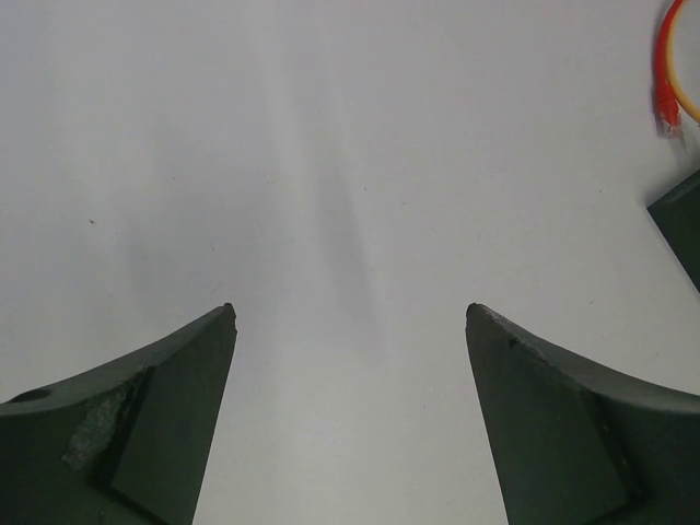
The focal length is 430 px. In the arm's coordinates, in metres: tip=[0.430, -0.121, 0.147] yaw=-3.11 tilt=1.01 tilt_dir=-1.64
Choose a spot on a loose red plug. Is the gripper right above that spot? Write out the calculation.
Loose red plug: pixel (665, 104)
Where the gripper would land: (319, 317)
Gap right in the image ≈ 0.261 m
Gap up in the image ≈ 0.158 m
Image right, in the arm's axes = (cos(yaw), sin(yaw)) = (cos(-3.11), sin(-3.11)) = (-1.000, -0.032)
Image up, in the arm's axes = (-sin(yaw), cos(yaw)) = (0.032, -1.000)
Move = gap right · image right + gap up · image up = 0.261 · (-1.000, -0.032) + 0.158 · (0.032, -1.000) = (-0.256, -0.166) m
New position = tip + move = (0.430, -0.121) + (-0.256, -0.166) = (0.174, -0.287) m
Length of the move = √((-0.256)² + (-0.166)²) = 0.305 m
Lined up (within 0.02 m)? 0.305 ≥ 0.02, so no
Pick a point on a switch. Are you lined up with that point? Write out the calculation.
Switch: pixel (680, 219)
Where the gripper would land: (319, 317)
Gap right in the image ≈ 0.263 m
Gap up in the image ≈ 0.069 m
Image right, in the arm's axes = (cos(yaw), sin(yaw)) = (cos(-3.11), sin(-3.11)) = (-1.000, -0.032)
Image up, in the arm's axes = (-sin(yaw), cos(yaw)) = (0.032, -1.000)
Move = gap right · image right + gap up · image up = 0.263 · (-1.000, -0.032) + 0.069 · (0.032, -1.000) = (-0.261, -0.077) m
New position = tip + move = (0.430, -0.121) + (-0.261, -0.077) = (0.169, -0.198) m
Length of the move = √((-0.261)² + (-0.077)²) = 0.272 m
Lined up (within 0.02 m)? 0.272 ≥ 0.02, so no
